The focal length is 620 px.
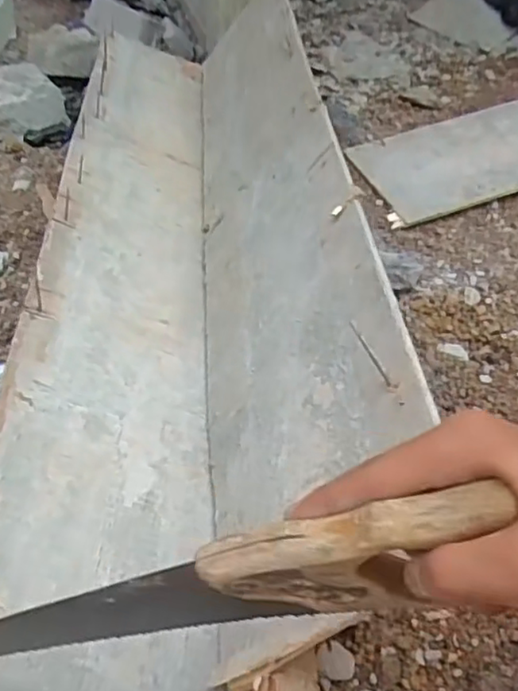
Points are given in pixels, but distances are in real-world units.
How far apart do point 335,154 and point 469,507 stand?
465mm

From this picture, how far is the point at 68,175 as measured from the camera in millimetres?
785

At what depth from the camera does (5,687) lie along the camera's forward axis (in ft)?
1.287

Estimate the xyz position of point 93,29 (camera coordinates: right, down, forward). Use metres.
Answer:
(-0.368, -0.702, 1.364)

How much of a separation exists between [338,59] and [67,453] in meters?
1.171

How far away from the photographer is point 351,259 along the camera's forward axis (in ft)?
1.706

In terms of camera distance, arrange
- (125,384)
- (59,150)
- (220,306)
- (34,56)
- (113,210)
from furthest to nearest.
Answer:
(34,56) > (59,150) > (113,210) > (220,306) > (125,384)

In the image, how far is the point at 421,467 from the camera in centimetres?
24.6

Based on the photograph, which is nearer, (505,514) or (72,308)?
(505,514)

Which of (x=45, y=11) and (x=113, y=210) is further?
(x=45, y=11)

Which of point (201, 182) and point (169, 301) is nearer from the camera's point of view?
point (169, 301)

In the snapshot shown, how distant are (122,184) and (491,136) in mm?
616

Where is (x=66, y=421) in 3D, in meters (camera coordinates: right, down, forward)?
(-0.169, 0.067, 0.546)

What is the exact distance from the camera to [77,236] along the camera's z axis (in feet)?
2.354

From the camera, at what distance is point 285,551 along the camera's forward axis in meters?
0.256

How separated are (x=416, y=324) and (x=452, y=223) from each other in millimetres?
222

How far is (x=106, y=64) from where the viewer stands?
1.046 meters

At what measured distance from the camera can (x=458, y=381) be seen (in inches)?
28.94

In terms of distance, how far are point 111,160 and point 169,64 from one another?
0.448 m

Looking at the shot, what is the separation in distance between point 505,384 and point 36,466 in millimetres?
522

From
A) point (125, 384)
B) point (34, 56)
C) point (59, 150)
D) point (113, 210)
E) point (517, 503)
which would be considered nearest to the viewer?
point (517, 503)

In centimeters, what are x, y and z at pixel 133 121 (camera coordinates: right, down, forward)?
(-19.8, -35.4, 97.4)

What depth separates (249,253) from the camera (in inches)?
26.90
